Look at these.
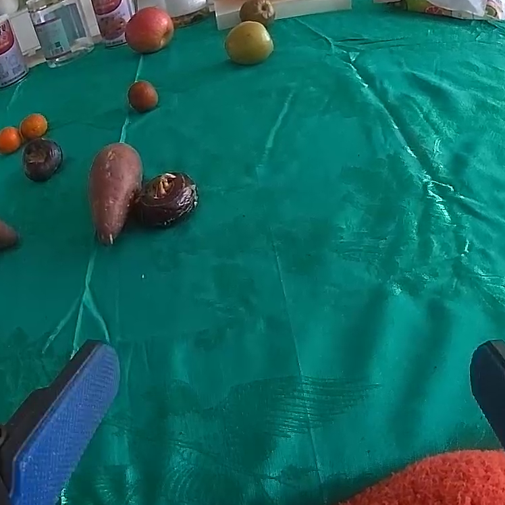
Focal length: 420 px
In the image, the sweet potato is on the left.
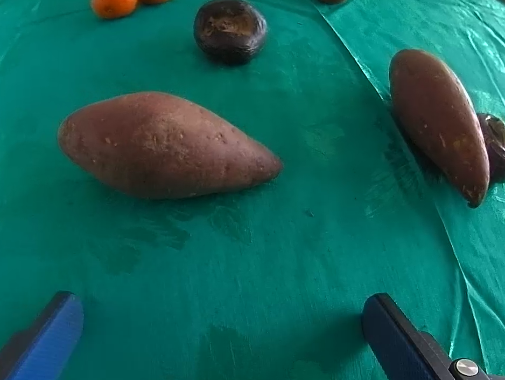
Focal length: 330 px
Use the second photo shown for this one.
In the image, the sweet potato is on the left.
